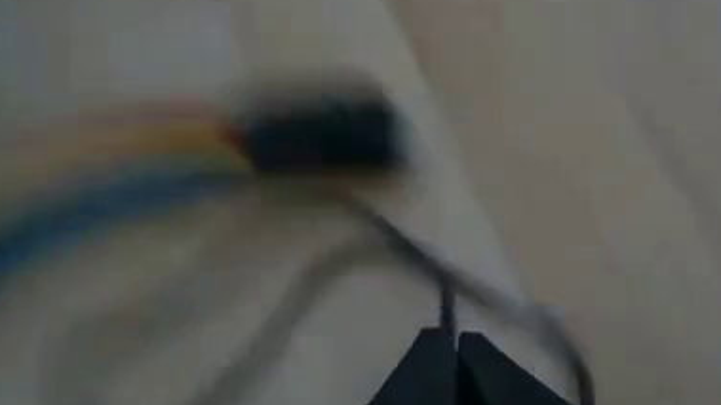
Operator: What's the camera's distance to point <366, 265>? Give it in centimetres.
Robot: 14.0 centimetres
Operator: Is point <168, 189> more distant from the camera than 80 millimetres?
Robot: yes
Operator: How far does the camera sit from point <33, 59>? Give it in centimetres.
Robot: 18.4 centimetres
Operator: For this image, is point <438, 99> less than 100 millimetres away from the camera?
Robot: no
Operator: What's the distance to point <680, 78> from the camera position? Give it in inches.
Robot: 6.0 inches
